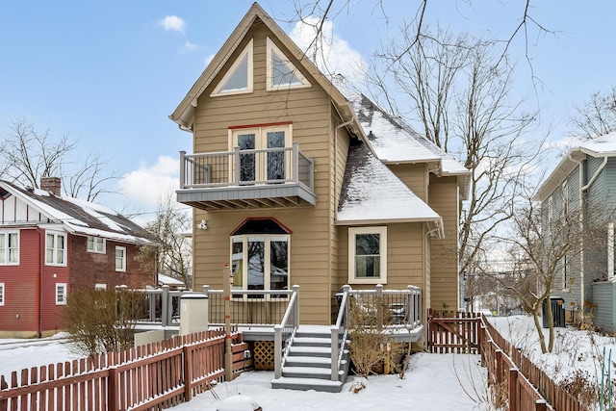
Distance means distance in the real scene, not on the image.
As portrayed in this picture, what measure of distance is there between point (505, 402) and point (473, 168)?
66.3 feet

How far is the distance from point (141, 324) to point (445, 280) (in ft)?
36.1

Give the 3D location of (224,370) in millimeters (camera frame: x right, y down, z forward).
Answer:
(-1766, 3491, 11945)

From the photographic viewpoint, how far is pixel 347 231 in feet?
50.6

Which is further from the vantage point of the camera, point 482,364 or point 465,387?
point 482,364

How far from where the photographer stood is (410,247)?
15023 mm

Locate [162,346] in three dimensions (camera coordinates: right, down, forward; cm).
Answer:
(-253, 244, 979)

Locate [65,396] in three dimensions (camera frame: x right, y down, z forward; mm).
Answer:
(-3106, 2445, 7227)

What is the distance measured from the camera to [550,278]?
46.4 feet

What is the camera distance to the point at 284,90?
14719 millimetres

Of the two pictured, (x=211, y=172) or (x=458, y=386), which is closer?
(x=458, y=386)

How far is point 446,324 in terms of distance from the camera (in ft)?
53.4

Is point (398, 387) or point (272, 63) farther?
point (272, 63)

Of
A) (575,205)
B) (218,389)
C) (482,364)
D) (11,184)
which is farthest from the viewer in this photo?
(11,184)

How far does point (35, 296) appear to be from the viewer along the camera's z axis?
25.9 metres

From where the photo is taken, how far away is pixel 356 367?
12031mm

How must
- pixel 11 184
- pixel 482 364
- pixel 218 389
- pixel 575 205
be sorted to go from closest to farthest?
pixel 218 389, pixel 482 364, pixel 575 205, pixel 11 184

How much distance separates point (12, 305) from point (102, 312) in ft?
51.3

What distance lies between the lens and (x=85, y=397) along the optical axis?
24.9ft

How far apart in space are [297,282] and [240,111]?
4889mm

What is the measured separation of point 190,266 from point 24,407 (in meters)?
37.2

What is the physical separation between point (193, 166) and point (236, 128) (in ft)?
5.18

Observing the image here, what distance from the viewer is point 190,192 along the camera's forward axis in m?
14.2
